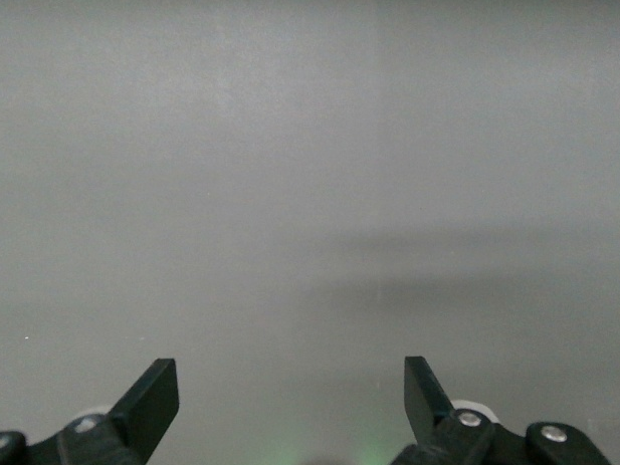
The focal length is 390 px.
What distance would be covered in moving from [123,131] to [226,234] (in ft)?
0.67

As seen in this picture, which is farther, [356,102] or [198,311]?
[198,311]

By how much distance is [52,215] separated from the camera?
581 mm

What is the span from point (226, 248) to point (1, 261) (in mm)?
348

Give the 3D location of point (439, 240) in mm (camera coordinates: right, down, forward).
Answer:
(192, 12, 574)

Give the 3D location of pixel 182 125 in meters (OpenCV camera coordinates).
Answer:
(-0.178, -0.150, 0.547)

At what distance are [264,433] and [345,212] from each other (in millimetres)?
400

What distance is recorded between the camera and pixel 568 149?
1.771 feet

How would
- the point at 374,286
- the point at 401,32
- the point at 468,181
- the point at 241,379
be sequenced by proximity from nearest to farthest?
the point at 401,32 → the point at 468,181 → the point at 374,286 → the point at 241,379

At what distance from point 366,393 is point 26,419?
1.882 ft

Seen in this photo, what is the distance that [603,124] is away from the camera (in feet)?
1.74

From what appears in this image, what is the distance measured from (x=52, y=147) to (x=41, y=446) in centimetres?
57.0

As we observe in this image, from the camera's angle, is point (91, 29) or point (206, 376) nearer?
point (91, 29)

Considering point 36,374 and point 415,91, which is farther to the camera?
point 36,374

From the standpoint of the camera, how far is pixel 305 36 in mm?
517

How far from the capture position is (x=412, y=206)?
0.56 meters

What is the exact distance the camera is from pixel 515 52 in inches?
20.26

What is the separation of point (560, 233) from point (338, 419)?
45.6 centimetres

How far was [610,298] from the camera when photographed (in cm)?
58.7

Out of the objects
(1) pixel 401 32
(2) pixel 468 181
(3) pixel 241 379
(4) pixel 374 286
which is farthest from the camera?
(3) pixel 241 379

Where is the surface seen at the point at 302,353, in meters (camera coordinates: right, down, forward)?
(-0.011, 0.192, 0.620)

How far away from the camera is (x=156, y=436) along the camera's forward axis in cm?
13.0

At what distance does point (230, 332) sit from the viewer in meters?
0.61
